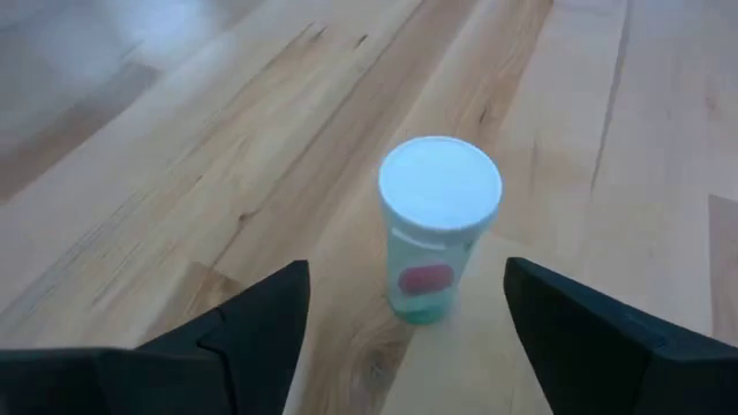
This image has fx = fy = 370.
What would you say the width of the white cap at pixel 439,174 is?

26 millimeters

